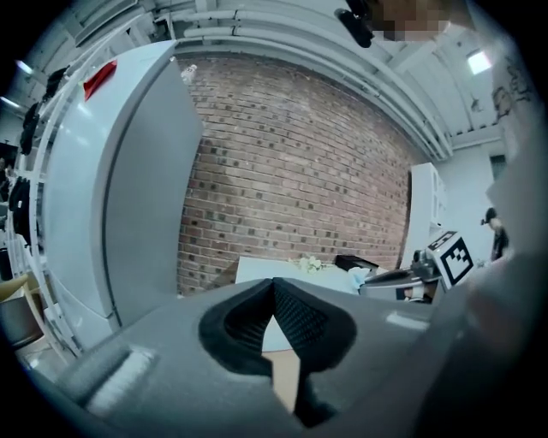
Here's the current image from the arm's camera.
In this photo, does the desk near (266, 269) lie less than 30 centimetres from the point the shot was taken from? no
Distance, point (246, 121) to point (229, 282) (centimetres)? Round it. about 110 centimetres
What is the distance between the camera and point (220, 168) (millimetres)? about 742 millimetres
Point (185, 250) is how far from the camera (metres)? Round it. about 0.72 metres
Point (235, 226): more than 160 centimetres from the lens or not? no
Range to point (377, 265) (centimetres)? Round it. about 77 centimetres
